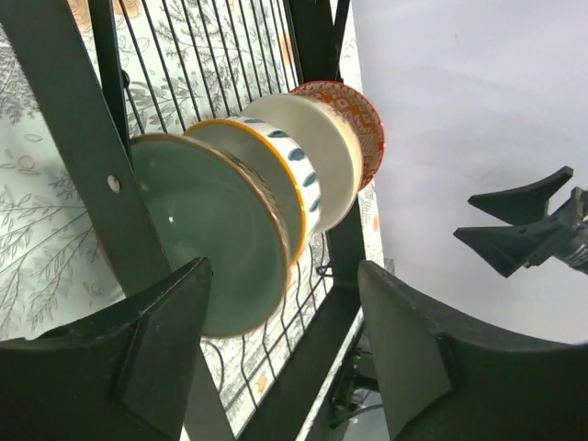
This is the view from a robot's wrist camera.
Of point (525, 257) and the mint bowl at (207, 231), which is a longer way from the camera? Point (525, 257).
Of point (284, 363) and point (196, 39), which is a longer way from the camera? Point (284, 363).
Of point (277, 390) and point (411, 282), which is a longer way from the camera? Point (411, 282).
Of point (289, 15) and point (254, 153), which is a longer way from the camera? Point (289, 15).
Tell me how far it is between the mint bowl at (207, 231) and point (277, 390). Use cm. 23.4 cm.
